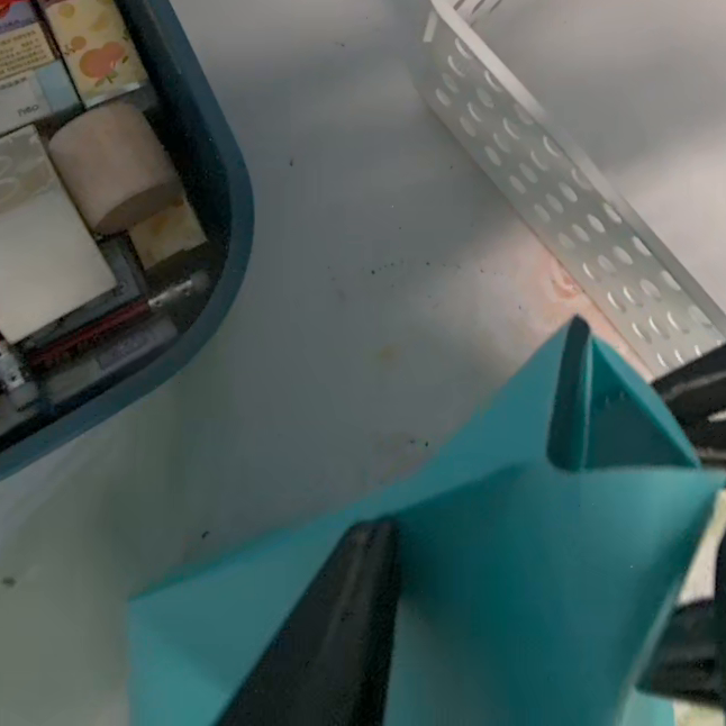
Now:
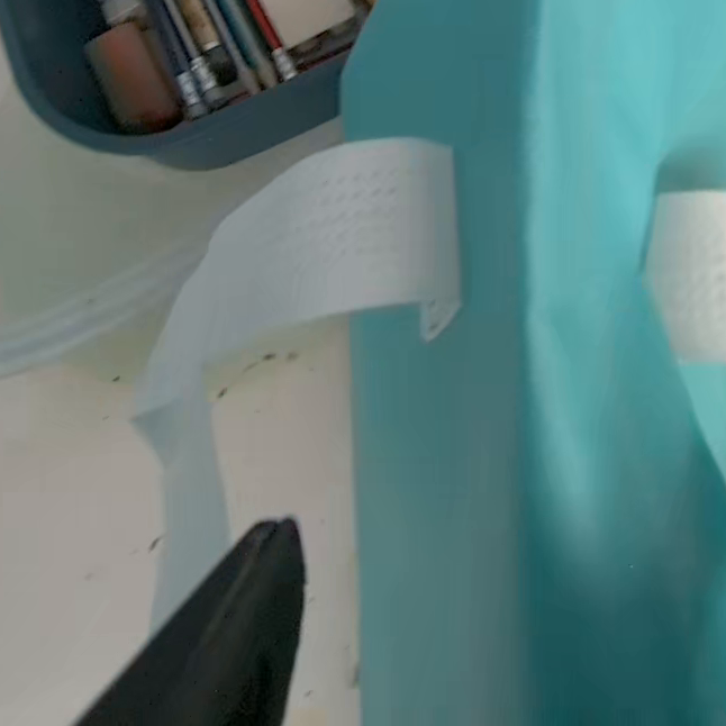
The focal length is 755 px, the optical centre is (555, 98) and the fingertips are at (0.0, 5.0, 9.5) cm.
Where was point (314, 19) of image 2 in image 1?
[57, 301]
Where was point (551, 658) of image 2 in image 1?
out of view
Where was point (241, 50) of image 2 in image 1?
out of view
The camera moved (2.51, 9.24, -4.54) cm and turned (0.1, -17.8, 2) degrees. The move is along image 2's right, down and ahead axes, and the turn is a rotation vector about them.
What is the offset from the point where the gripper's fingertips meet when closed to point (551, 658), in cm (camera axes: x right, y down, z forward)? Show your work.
Match in image 1: out of view, so can't triangulate
Depth by eye ≈ 7.9 cm
Right of the camera ≈ 0.0 cm
Down from the camera ≈ 5.5 cm
From the fingertips = (right, down, depth) - fingertips = (0.0, 5.5, 7.9) - (0.0, 5.0, 9.5) = (0.0, 0.5, -1.6) cm
Is that point where the fingertips would close? yes
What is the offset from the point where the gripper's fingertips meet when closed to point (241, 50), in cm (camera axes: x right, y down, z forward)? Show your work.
Match in image 1: out of view, so can't triangulate
Depth by eye ≈ 31.6 cm
Right of the camera = (x - centre x) × depth / focal length = (241 - 555) × 31.6 / 755 = -13.1 cm
Down from the camera = (y - centre y) × depth / focal length = (50 - 98) × 31.6 / 755 = -2.0 cm
From the fingertips = (right, down, depth) - fingertips = (-13.1, -2.0, 31.6) - (0.0, 5.0, 9.5) = (-13.1, -7.0, 22.1) cm
Is that point where the fingertips would close? no
